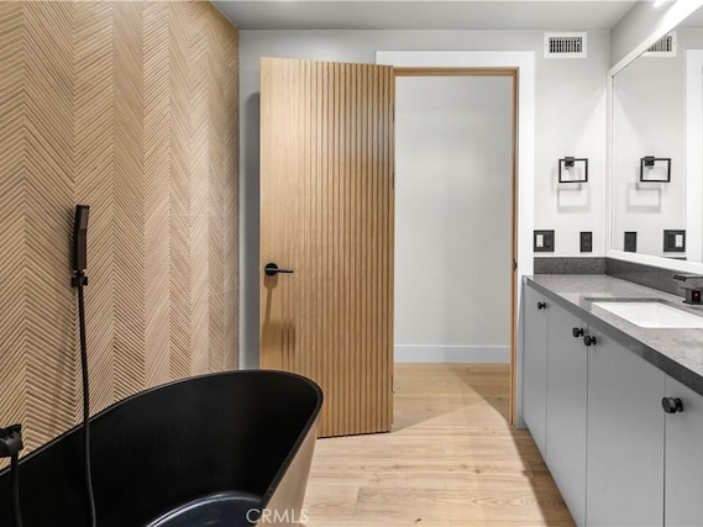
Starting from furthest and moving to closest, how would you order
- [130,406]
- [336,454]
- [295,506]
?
[336,454] → [130,406] → [295,506]

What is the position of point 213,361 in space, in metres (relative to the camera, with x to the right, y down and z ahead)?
(-0.71, 0.50, 2.53)

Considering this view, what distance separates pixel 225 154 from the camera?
266 centimetres

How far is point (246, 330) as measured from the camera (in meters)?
2.90

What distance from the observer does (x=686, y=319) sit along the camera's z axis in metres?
1.63

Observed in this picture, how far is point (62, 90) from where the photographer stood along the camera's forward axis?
1415mm

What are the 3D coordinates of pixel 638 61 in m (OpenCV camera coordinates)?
(1.42, -1.00, 2.37)

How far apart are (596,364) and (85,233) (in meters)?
1.63

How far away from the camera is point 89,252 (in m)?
1.53

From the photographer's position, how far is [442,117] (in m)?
3.98

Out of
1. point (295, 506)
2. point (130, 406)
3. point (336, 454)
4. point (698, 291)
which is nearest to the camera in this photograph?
point (295, 506)

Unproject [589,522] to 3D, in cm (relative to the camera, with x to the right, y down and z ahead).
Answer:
(78, 84, 156)

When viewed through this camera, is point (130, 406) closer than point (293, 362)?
Yes

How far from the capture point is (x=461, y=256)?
13.2 ft

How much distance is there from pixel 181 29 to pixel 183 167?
0.60 metres

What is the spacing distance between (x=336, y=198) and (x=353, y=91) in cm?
58

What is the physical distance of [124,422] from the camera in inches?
58.0

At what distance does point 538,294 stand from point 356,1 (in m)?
1.74

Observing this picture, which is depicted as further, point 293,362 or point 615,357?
point 293,362

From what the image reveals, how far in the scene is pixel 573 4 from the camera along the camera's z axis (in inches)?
96.1

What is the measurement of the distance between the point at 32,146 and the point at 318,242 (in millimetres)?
1514

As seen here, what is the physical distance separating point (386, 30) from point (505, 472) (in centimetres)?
244

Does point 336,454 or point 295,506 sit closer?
point 295,506
